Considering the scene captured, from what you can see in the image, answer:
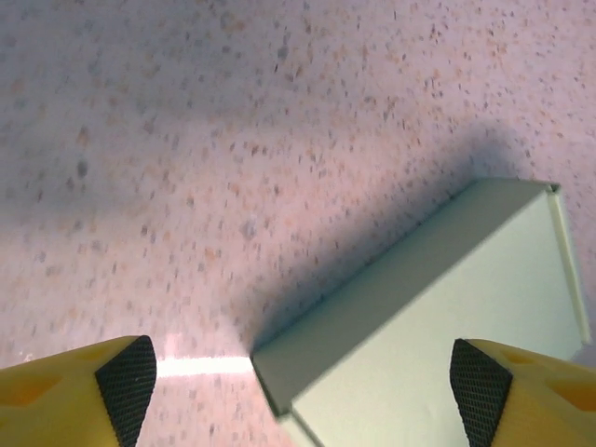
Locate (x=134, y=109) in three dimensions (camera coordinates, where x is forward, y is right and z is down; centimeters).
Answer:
(12.6, -5.7, -4.0)

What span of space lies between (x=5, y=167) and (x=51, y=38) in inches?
1.71

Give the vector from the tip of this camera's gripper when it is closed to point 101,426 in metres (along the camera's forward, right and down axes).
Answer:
(-0.022, -0.040, 0.006)

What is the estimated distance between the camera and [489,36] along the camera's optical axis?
0.178 m

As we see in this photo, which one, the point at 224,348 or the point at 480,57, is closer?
the point at 224,348

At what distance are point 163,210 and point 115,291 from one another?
0.116ft

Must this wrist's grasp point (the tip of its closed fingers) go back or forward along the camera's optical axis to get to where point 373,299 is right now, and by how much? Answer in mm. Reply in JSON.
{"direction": "forward", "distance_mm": 62}

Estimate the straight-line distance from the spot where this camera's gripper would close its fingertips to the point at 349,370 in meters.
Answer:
0.050

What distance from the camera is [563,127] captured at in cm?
21.3

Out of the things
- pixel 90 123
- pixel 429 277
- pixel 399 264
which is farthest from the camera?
pixel 399 264

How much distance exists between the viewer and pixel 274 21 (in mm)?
138

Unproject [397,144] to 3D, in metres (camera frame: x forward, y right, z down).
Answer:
(0.171, 0.047, -0.037)

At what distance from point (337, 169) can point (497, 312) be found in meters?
0.096

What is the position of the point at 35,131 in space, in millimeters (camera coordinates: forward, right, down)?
(116, -85, -30)

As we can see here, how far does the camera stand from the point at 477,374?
0.080m

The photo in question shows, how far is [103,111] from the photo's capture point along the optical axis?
0.122 metres

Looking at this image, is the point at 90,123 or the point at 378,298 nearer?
the point at 90,123

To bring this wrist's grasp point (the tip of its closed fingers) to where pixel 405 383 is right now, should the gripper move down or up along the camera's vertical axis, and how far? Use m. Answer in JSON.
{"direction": "down", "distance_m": 0.031}

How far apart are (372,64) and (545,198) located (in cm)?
9.6

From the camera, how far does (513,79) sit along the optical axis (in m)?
0.190

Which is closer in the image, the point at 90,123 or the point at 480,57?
the point at 90,123

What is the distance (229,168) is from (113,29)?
0.196 feet

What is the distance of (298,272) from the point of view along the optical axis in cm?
16.4

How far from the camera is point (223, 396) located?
16.3 centimetres

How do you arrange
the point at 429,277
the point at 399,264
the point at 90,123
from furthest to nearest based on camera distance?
1. the point at 399,264
2. the point at 429,277
3. the point at 90,123

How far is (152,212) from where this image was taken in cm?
13.5

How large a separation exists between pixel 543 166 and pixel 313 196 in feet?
0.493
